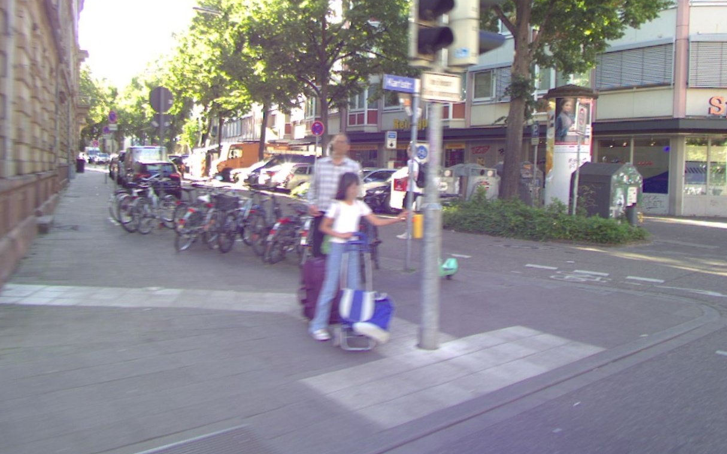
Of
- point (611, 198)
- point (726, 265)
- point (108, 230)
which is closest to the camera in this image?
point (726, 265)

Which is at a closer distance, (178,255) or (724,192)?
(178,255)

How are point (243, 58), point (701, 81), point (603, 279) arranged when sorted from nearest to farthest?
point (603, 279)
point (701, 81)
point (243, 58)

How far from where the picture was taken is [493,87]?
29.2 metres

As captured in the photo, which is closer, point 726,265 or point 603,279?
point 603,279

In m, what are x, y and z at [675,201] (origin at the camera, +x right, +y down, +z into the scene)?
(11.86, -0.98, 23.55)

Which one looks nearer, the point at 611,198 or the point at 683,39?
the point at 611,198

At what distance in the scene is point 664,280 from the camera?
877 cm

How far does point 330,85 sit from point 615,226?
15.4 meters

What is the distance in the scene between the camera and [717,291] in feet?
26.1

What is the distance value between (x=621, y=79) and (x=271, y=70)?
14467 mm

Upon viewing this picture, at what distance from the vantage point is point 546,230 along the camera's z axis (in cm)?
1391

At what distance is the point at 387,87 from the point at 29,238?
92.4ft

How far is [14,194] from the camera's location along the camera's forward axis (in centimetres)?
793

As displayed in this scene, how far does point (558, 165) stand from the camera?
19198 millimetres

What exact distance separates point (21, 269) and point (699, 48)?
23.9m

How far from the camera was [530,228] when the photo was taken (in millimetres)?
14112

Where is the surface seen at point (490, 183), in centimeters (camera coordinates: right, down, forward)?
(379, -130, 1819)

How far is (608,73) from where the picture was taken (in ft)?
81.8

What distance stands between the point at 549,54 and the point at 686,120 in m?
7.72

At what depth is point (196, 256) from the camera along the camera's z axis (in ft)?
29.0

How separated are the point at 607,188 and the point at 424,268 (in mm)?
10542

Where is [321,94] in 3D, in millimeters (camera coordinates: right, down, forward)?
(-1842, -5520, 25331)
